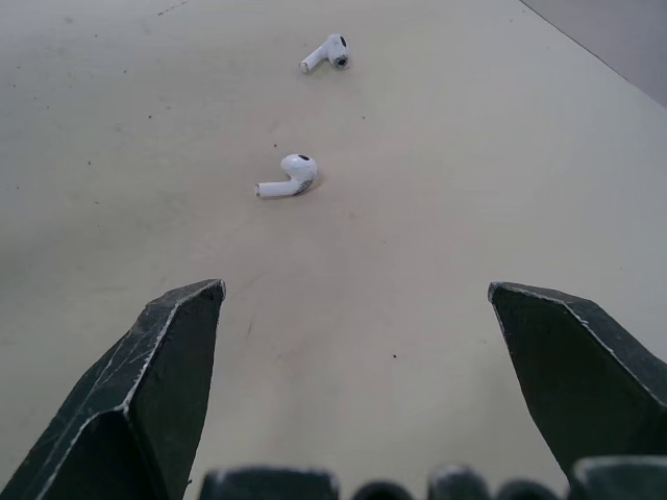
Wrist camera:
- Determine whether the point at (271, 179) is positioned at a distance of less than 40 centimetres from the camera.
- yep
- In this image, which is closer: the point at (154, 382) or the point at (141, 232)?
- the point at (154, 382)
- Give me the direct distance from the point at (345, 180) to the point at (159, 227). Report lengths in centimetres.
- 8.0 centimetres
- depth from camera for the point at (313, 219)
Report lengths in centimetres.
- 17.1 centimetres
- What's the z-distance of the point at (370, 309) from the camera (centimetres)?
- 15.4 centimetres
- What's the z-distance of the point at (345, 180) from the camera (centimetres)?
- 18.2 centimetres
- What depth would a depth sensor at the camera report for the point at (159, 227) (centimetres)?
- 16.0 centimetres
